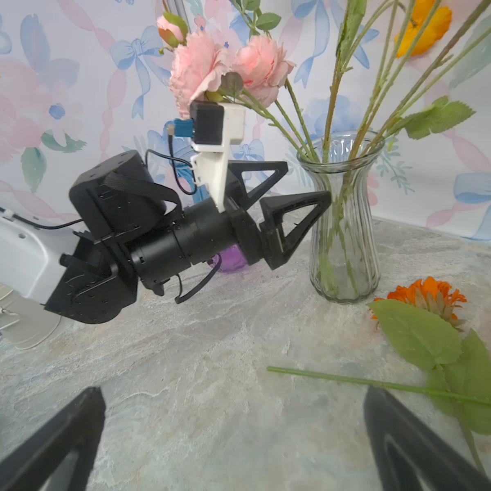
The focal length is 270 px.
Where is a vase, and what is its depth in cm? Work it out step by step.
Pixel: (343, 261)
Opposite edges: (336, 302), (341, 132)
Size in the image = sqrt((341 - 336)**2 + (302 - 132)**2) = 170 px
True size ~ 22.5 cm
Depth = focal length * true size / size in the image = 270 * 22.5 / 170 = 35.7 cm
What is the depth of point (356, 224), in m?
0.366
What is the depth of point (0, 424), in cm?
42.4
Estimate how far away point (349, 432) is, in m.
0.297
